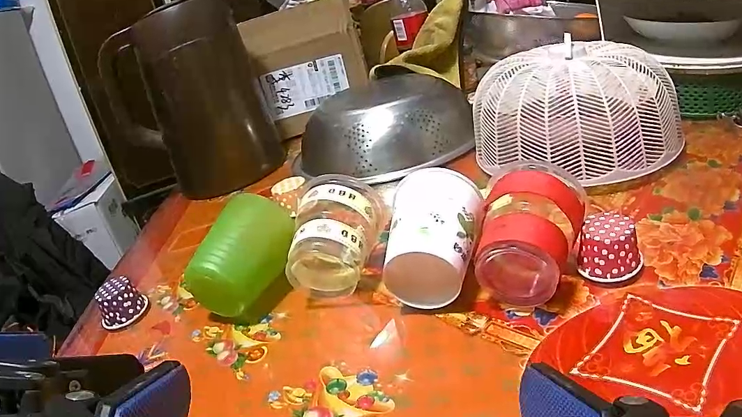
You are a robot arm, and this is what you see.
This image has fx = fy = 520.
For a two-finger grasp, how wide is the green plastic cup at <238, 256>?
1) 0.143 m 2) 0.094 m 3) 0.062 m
3) 0.062 m
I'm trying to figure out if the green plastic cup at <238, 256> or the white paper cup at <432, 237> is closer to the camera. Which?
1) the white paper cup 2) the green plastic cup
1) the white paper cup
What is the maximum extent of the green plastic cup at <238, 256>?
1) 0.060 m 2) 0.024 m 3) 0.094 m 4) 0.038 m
3) 0.094 m
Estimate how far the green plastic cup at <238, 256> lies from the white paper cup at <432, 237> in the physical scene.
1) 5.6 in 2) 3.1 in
1) 5.6 in
